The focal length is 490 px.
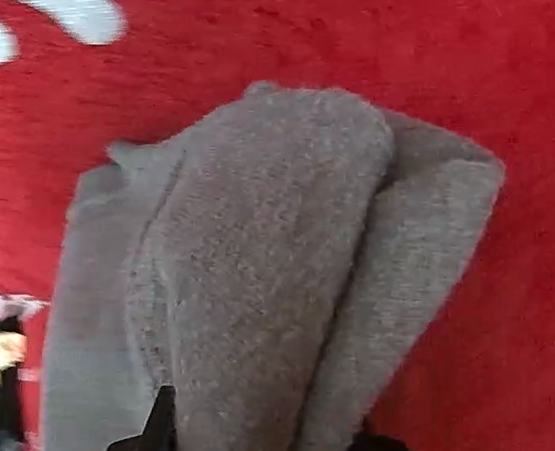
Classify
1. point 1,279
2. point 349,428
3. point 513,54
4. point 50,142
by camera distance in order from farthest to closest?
point 1,279 → point 50,142 → point 513,54 → point 349,428

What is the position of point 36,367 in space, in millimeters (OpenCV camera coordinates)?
(-457, 261, 817)

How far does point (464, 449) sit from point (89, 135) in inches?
8.97

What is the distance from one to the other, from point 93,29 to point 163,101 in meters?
0.059

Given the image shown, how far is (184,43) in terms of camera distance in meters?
0.183

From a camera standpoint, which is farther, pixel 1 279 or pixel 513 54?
pixel 1 279

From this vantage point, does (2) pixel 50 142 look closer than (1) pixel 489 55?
No

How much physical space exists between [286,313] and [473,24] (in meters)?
0.105

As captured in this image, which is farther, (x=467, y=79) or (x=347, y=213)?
(x=467, y=79)

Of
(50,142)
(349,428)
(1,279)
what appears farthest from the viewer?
(1,279)

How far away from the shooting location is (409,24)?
0.151 m

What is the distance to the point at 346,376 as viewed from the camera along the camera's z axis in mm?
99

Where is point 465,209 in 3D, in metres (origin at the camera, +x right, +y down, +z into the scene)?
(0.040, -0.004, 0.100)

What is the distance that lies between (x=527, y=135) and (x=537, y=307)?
1.82 inches

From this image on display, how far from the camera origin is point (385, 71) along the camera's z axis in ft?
0.530

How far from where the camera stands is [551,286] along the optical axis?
11.0 cm

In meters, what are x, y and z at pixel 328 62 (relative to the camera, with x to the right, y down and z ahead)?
(0.020, -0.063, 0.181)

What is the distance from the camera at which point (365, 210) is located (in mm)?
106

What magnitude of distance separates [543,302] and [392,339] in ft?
0.152

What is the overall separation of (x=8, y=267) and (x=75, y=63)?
1.339ft

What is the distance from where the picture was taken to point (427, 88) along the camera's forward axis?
0.148 m

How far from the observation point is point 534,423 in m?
0.107

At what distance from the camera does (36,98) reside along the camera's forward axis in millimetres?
206
